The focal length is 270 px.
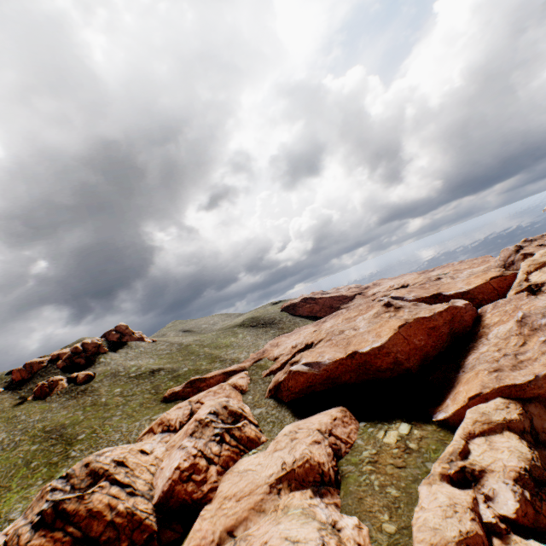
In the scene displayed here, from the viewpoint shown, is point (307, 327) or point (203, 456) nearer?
point (203, 456)

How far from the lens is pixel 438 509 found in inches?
917

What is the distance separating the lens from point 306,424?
36656mm

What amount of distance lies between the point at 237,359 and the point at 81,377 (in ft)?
120

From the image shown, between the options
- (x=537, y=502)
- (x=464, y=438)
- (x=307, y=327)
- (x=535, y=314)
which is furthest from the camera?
(x=307, y=327)

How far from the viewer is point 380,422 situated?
3772 centimetres

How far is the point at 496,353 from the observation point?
39.2 m

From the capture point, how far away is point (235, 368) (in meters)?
60.2

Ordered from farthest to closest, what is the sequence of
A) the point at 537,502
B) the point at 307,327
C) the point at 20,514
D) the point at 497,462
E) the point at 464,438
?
1. the point at 307,327
2. the point at 20,514
3. the point at 464,438
4. the point at 497,462
5. the point at 537,502

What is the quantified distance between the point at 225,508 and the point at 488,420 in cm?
2890

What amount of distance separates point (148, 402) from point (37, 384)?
3201cm

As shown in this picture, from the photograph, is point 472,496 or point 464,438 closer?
point 472,496

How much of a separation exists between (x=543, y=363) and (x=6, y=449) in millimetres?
79349

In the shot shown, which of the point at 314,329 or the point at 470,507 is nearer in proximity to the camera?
the point at 470,507

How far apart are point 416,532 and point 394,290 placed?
6072 centimetres

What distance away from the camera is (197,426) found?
3716 centimetres

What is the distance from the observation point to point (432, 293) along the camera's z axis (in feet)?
215

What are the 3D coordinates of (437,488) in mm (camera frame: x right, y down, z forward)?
(15415, 20220, 25625)

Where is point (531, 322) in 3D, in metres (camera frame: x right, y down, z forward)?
(36.16, 6.87, 38.25)

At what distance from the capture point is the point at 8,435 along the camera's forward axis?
4900cm

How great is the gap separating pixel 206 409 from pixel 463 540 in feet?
102

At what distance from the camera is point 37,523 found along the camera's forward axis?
26.0 metres

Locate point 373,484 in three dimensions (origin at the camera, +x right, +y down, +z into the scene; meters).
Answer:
(10.64, 22.41, 28.97)
